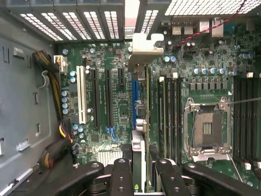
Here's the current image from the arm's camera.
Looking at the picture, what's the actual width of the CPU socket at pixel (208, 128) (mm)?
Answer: 78
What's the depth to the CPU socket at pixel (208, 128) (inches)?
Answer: 10.3
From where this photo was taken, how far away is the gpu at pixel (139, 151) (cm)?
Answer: 12.9
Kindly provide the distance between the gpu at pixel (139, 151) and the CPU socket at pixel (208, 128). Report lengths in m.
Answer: 0.178
